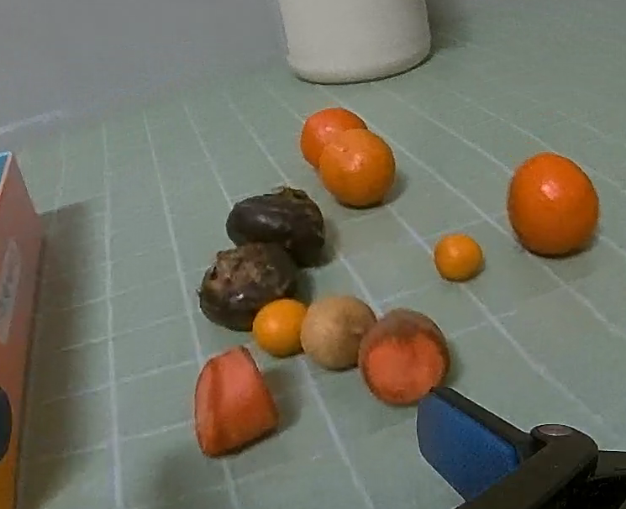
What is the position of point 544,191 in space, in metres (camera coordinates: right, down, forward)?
(0.099, -0.026, 0.254)

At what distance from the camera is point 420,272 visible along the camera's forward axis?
0.928 feet

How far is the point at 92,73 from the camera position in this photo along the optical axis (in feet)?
1.907

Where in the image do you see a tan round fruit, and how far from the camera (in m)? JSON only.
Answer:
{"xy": [339, 333], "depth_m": 0.224}

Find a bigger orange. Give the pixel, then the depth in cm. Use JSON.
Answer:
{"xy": [553, 202], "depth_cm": 25.2}

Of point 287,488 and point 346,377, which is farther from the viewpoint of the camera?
point 346,377

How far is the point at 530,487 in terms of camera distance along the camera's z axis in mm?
82

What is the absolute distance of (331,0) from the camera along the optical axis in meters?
0.482

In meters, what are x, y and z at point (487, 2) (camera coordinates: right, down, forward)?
(0.206, -0.280, 0.656)

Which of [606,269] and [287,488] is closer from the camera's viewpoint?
[287,488]

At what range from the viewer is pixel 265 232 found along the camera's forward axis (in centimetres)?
28.5

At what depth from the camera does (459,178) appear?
35.2 cm

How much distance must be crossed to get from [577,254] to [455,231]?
0.064 m

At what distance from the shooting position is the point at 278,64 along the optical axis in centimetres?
61.8

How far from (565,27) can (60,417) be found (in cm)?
57.1

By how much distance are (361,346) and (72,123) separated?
0.474 meters

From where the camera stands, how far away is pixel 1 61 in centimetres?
54.9

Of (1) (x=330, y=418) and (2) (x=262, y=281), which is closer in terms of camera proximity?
(1) (x=330, y=418)

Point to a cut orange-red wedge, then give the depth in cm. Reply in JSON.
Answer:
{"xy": [235, 404], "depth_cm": 19.9}

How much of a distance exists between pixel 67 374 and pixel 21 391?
0.074 ft
